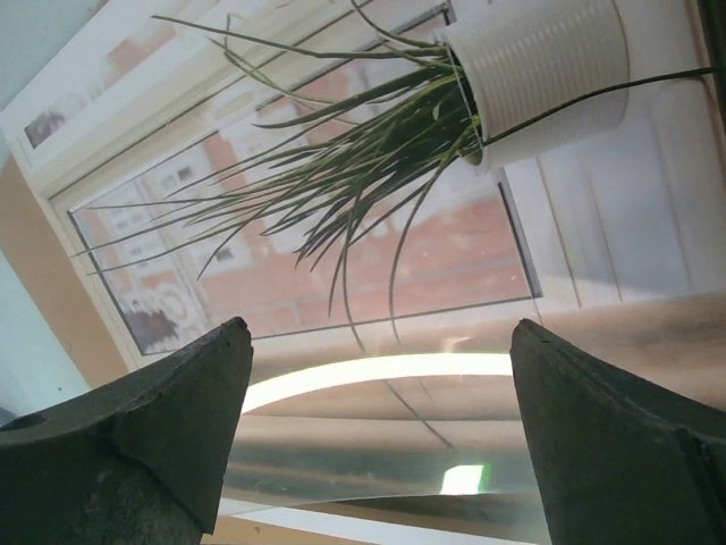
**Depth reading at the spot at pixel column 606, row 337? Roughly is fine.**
0.16 m

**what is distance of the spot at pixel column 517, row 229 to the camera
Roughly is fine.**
0.16 m

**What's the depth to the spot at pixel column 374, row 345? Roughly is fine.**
0.21 m

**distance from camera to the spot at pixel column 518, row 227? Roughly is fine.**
0.16 m

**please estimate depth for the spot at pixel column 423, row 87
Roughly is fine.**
0.16 m

